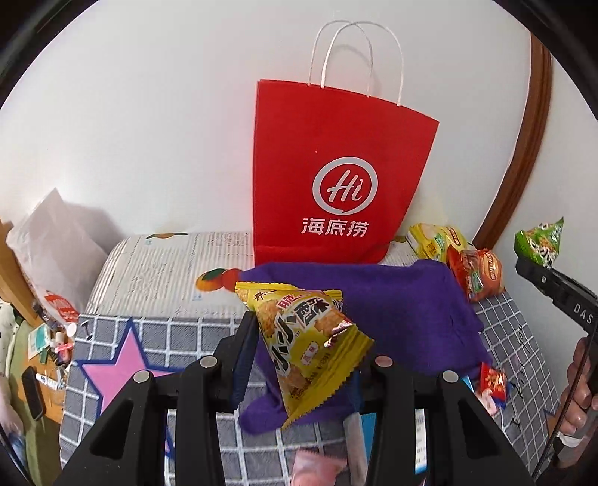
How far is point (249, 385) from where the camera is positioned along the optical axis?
0.229 m

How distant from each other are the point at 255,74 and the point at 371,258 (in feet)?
1.131

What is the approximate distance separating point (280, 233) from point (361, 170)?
136 millimetres

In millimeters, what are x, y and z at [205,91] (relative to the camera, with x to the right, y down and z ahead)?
(-129, -243, 247)

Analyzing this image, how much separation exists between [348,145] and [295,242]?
0.155 metres

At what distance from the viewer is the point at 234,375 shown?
0.070 metres

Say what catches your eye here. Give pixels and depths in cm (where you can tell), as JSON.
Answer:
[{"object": "pink star", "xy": [119, 366], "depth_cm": 20.6}, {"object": "red paper bag", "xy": [336, 179], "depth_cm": 25.9}, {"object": "yellow snack packet", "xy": [307, 343], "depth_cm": 8.2}, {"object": "checked mat", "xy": [179, 336], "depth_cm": 25.5}, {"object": "green packet", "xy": [539, 243]}, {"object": "white bag", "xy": [56, 239]}]

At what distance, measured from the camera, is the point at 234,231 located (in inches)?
16.77

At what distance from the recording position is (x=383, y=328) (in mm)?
301

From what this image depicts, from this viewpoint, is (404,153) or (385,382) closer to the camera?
(385,382)

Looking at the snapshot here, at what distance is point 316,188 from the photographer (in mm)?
267

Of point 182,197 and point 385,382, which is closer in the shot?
point 385,382

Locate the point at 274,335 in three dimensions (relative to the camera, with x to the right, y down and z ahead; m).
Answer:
(-0.009, 0.033, 0.096)

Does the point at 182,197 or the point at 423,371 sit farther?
the point at 182,197

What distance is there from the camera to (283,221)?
30.1 centimetres

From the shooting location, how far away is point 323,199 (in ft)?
0.918

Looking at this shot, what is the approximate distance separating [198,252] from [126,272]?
137 millimetres

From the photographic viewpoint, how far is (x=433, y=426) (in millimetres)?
51
